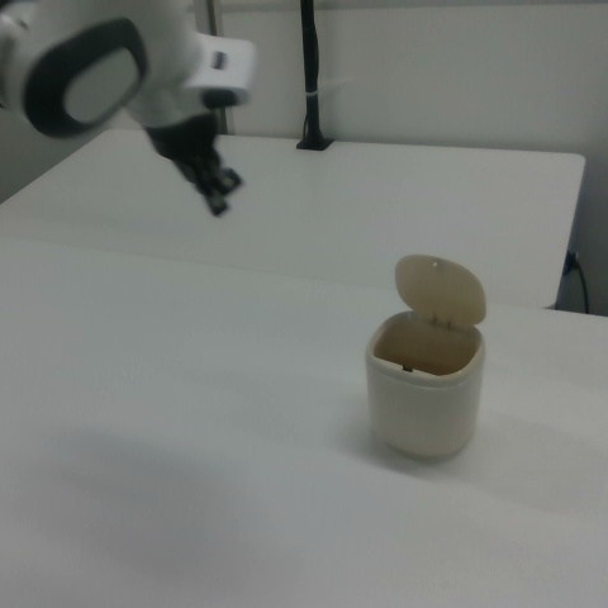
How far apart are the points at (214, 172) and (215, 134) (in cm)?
3.9
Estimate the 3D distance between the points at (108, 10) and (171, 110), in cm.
12.3
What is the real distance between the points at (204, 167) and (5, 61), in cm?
23.7
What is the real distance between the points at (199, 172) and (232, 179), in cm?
4.0
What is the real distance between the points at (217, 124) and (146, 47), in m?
0.141
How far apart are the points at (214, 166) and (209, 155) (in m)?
0.015
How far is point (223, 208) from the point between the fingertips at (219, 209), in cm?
1.6
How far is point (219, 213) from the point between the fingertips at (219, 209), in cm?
1.8
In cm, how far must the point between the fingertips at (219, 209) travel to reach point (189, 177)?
7.0
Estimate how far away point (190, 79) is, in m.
0.682
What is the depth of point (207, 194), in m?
0.837
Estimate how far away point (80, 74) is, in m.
0.592
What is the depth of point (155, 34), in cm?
63.6
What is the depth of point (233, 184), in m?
0.781
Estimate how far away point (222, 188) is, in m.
0.779
